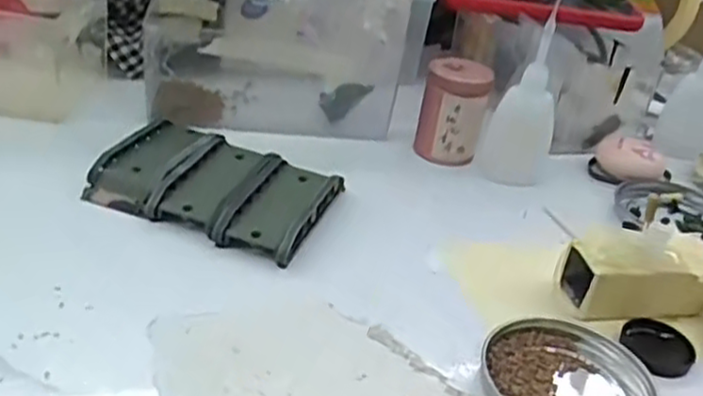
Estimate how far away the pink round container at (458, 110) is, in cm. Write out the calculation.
Edges: (464, 58), (444, 165)
Real size: about 7.6 cm
Size in the image = sqrt((464 - 444)^2 + (165 - 58)^2) = 109 px
Focal length: about 740 px
Depth = focal length * real size / size in the image = 740 * 7.6 / 109 = 51.6 cm
